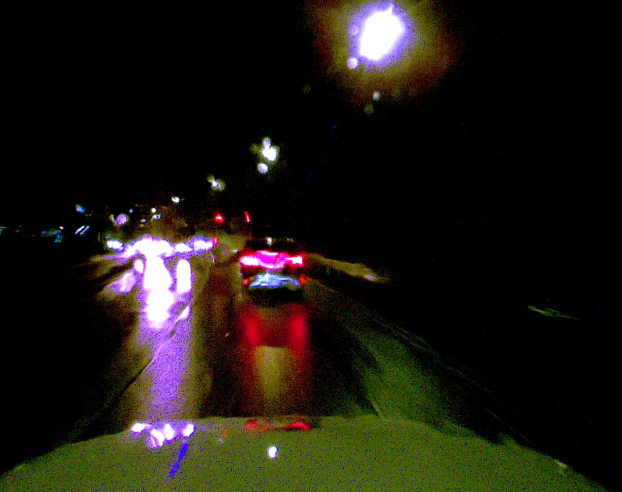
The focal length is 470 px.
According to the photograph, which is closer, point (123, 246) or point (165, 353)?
point (165, 353)

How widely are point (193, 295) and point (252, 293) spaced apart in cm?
242

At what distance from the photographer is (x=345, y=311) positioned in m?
9.83

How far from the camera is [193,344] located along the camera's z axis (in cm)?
708

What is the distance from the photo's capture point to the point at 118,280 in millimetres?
19107

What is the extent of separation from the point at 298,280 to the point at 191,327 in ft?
12.6

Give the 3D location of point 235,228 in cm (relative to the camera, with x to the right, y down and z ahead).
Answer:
(-492, -109, 3023)

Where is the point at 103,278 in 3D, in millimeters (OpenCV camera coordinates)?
(-7930, 1239, 17492)

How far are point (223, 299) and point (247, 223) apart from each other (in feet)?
63.4

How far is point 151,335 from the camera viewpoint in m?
7.50

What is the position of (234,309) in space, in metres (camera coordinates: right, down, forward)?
(-1.66, 1.35, 10.09)

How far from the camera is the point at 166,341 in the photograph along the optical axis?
728 centimetres

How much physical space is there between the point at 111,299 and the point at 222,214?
703 inches

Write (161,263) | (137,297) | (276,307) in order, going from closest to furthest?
(276,307), (137,297), (161,263)

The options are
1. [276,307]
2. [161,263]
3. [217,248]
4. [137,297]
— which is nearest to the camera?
[276,307]

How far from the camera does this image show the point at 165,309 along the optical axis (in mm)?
10278

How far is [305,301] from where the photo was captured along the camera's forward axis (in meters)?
11.6

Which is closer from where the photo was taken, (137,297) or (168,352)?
(168,352)

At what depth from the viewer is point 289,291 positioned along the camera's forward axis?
11.5 metres

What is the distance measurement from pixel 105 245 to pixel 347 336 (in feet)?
164

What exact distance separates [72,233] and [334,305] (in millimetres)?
29588

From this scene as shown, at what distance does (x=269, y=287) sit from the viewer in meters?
11.5

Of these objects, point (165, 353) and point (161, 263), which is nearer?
point (165, 353)
